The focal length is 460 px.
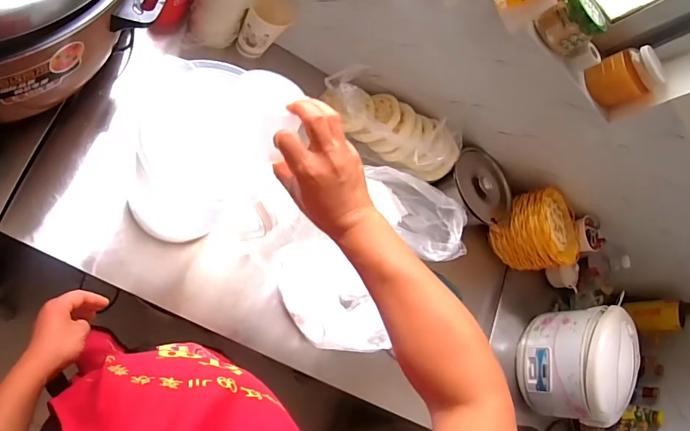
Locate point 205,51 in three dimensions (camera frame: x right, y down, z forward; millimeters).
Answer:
(-273, -360, 911)

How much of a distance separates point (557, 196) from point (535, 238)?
17.3cm

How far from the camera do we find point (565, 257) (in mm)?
970

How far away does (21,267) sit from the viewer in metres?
1.088

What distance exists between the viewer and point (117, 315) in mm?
1122

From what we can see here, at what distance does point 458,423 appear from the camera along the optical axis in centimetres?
36.7

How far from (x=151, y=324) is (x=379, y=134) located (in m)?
0.767

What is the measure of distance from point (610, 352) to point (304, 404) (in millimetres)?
1080

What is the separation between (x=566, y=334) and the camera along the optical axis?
0.964 metres

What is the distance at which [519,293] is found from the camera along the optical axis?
44.20 inches

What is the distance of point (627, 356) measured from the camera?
0.890 meters

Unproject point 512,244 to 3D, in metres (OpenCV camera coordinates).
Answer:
(0.383, 0.048, 1.009)

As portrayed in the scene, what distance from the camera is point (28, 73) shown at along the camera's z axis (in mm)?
500

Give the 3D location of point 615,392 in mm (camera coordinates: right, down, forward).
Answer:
(633, 342, 865)

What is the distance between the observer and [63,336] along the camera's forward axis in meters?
0.447
